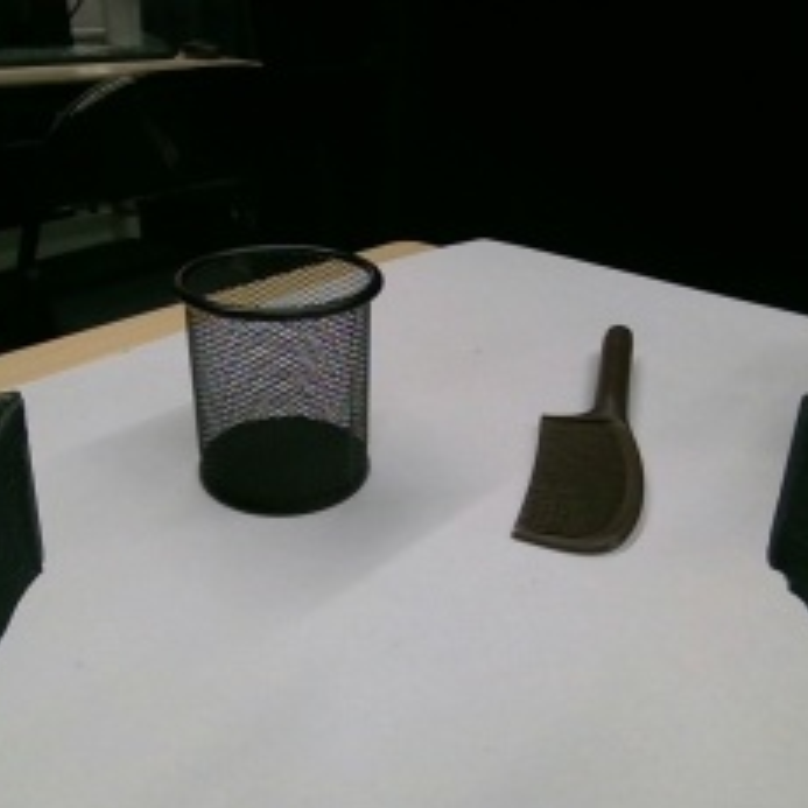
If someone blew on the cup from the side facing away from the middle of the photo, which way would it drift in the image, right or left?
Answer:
right
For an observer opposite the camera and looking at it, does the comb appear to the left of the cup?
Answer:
yes
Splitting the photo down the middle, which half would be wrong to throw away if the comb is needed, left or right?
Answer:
right
